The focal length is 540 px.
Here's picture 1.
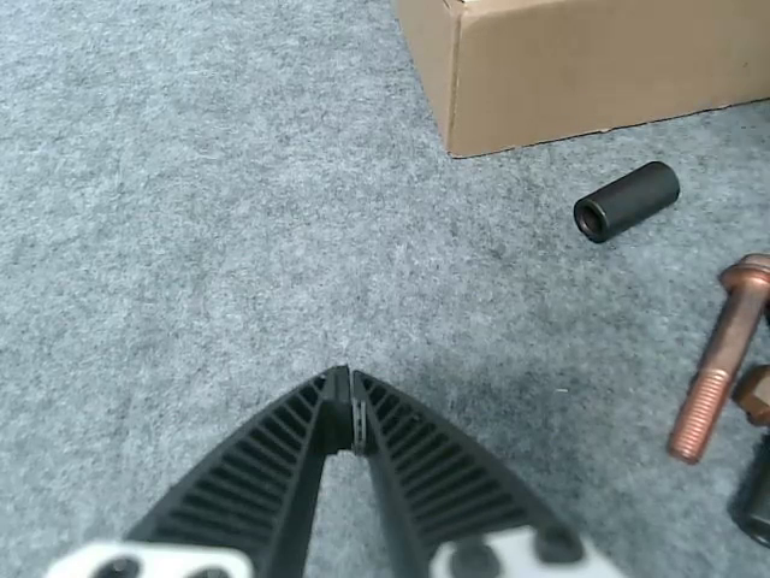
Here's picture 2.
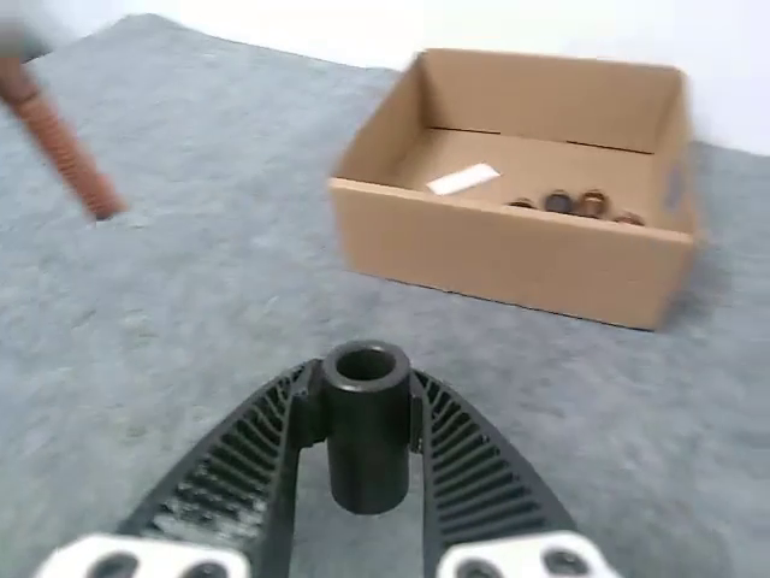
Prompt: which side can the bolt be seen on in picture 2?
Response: left

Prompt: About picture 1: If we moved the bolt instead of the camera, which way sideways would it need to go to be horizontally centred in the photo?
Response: left

